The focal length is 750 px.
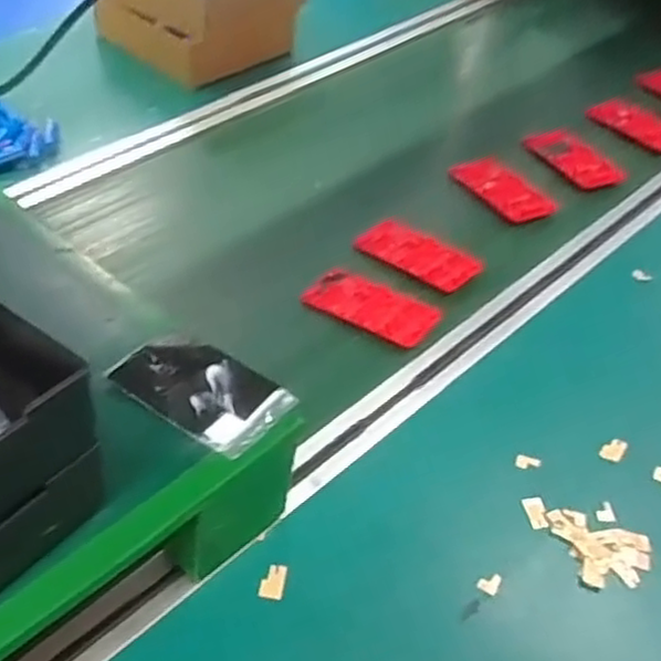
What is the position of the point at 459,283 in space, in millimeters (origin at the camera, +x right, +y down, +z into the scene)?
(116, -32, 769)

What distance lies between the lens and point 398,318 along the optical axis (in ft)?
2.38

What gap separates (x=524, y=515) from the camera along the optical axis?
589mm

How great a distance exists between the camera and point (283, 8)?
1.05 m

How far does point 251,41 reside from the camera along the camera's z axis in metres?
1.01

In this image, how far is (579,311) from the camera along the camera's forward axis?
797 millimetres

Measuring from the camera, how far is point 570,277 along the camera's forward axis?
2.656ft

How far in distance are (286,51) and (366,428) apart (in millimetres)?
642

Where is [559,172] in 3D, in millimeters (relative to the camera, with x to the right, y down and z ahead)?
(253, -162, 967)

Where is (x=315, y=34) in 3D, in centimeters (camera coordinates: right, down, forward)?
(-4.5, -49.3, 147.8)

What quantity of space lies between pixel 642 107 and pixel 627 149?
3.33 inches

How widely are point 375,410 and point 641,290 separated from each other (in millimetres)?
346

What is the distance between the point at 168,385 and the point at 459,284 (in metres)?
0.37

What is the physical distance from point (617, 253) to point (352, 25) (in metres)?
0.78

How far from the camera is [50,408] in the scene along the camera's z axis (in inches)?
14.68

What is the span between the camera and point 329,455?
59.6 centimetres

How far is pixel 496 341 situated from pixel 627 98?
1.705 feet

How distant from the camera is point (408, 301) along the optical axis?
0.75 metres
